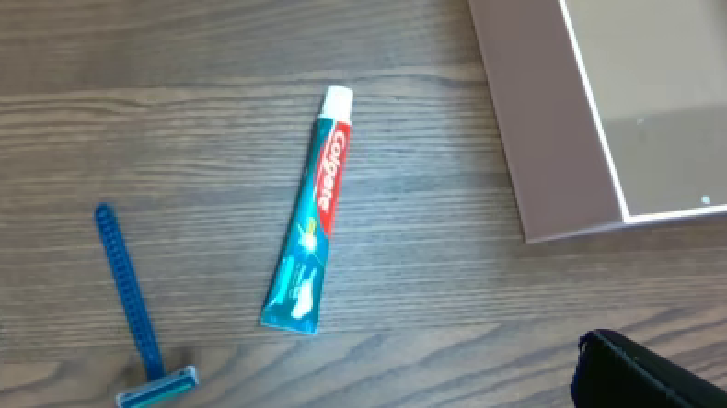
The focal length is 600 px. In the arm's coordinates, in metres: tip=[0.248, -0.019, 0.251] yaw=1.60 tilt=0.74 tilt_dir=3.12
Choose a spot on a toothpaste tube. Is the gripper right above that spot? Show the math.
Toothpaste tube: pixel (293, 300)
Going straight down, the gripper lands at: (261, 322)
Error right in the image ≈ 0.018 m
Error up in the image ≈ 0.012 m
Image right, in the arm's axes = (cos(yaw), sin(yaw)) = (cos(1.60), sin(1.60)) = (-0.029, 1.000)
Image up, in the arm's axes = (-sin(yaw), cos(yaw)) = (-1.000, -0.029)
Move = error right × image right + error up × image up = 0.018 × (-0.029, 1.000) + 0.012 × (-1.000, -0.029) = (-0.013, 0.018) m
Target = tip + move = (0.248, -0.019) + (-0.013, 0.018) = (0.235, -0.001) m
Length of the move = √((-0.013)² + 0.018²) = 0.022 m
Lined up (within 0.02 m)? 0.022 ≥ 0.02, so no
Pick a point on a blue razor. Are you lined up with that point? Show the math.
Blue razor: pixel (170, 385)
Going straight down, the gripper lands at: (261, 322)
Error right in the image ≈ -0.048 m
Error up in the image ≈ -0.033 m
Image right, in the arm's axes = (cos(yaw), sin(yaw)) = (cos(1.60), sin(1.60)) = (-0.029, 1.000)
Image up, in the arm's axes = (-sin(yaw), cos(yaw)) = (-1.000, -0.029)
Move = error right × image right + error up × image up = -0.048 × (-0.029, 1.000) + (-0.033) × (-1.000, -0.029) = (0.034, -0.047) m
Target = tip + move = (0.248, -0.019) + (0.034, -0.047) = (0.282, -0.066) m
Length of the move = √(0.034² + (-0.047)²) = 0.058 m
Lined up (within 0.02 m)? 0.058 ≥ 0.02, so no
